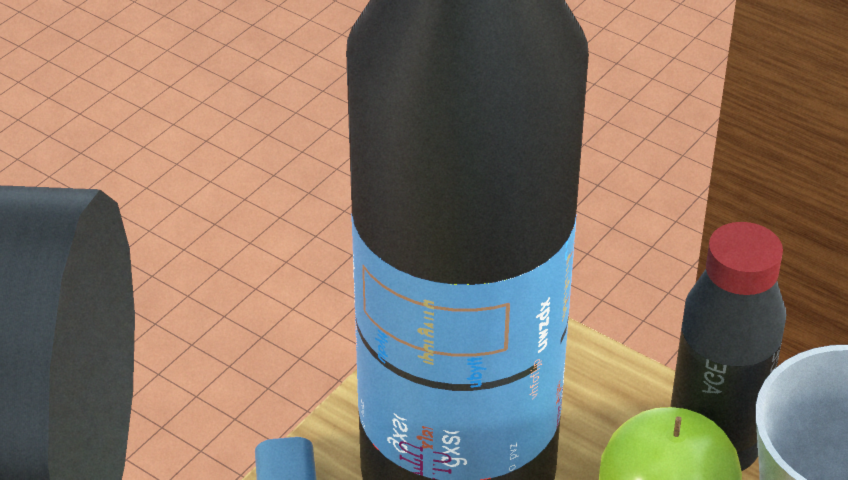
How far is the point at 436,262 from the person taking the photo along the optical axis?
0.681 meters

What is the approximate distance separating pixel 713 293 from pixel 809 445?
8.9 centimetres

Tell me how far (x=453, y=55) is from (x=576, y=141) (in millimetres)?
70

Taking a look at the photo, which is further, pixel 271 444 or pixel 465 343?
pixel 271 444

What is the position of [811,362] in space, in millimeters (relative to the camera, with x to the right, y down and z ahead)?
(162, 51, 768)

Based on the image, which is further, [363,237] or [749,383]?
[749,383]

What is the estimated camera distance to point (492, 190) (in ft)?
2.152

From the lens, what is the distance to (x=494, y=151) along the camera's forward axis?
0.643 m

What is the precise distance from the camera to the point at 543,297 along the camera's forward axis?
70.9 centimetres

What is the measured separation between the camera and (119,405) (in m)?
0.333

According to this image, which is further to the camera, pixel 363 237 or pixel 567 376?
pixel 567 376

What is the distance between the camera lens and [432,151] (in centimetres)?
64.5

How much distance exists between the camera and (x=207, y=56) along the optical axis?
2568mm

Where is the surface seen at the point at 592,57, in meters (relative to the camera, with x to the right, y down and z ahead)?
(0.236, -0.255, 2.568)

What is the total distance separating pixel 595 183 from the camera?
7.786 ft

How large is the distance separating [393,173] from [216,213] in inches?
66.47

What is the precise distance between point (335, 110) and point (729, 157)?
4.386ft
